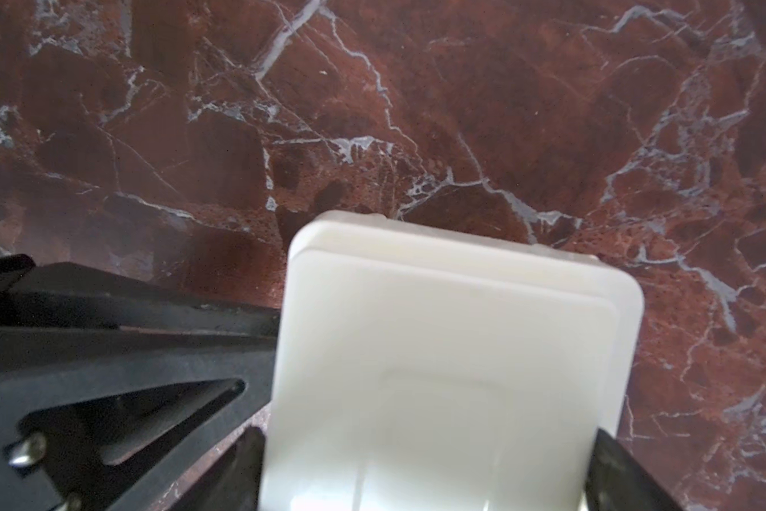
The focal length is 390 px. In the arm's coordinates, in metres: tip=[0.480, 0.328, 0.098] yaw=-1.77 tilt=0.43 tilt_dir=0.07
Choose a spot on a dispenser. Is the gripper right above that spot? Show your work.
Dispenser: at (448, 353)
Spot straight below the gripper: (424, 441)
Offset right in the picture ≈ 0.006 m
Offset up in the picture ≈ 0.024 m
Picture right, in the arm's axes = (cos(yaw), sin(yaw)) = (cos(-1.77), sin(-1.77)) = (-0.198, -0.980)
Picture up, in the arm's axes = (-sin(yaw), cos(yaw)) = (0.980, -0.198)
Move = offset right · picture right + offset up · picture up = 0.006 · (-0.198, -0.980) + 0.024 · (0.980, -0.198) = (0.022, -0.011) m
Goal = tip + move = (0.480, 0.328) + (0.022, -0.011) = (0.502, 0.317) m
Length of the move = √(0.022² + (-0.011)²) = 0.025 m
Lined up (within 0.02 m)? 0.025 ≥ 0.02, so no
